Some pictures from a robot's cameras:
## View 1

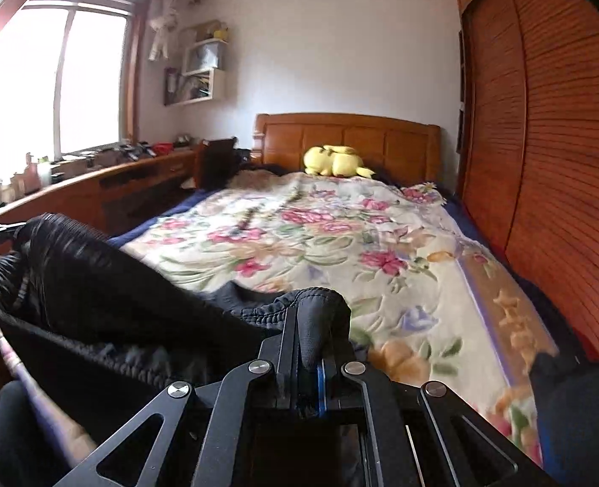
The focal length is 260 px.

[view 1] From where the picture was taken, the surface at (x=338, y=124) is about 1.66 meters away.
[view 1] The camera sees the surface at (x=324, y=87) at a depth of 1.63 meters.
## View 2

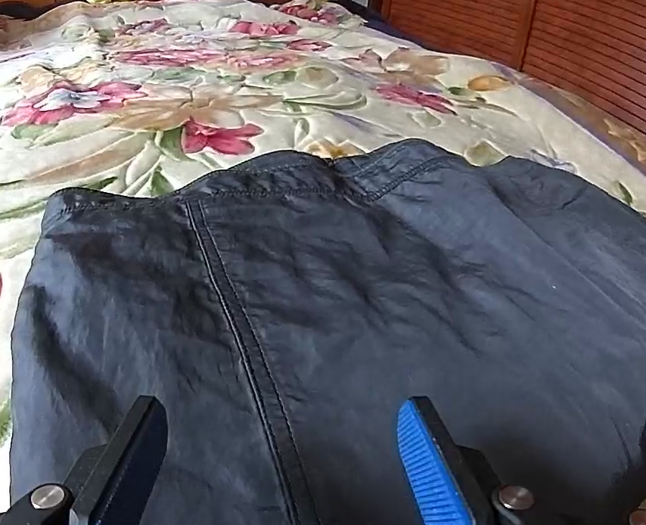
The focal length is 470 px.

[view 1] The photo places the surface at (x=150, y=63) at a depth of 1.53 meters.
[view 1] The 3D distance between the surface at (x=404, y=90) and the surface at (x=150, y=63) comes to 1.99 meters.
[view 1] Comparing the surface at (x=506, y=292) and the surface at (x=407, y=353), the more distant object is the surface at (x=506, y=292).
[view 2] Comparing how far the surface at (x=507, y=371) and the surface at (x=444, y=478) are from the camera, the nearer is the surface at (x=444, y=478).
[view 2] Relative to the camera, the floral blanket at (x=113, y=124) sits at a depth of 0.45 meters.
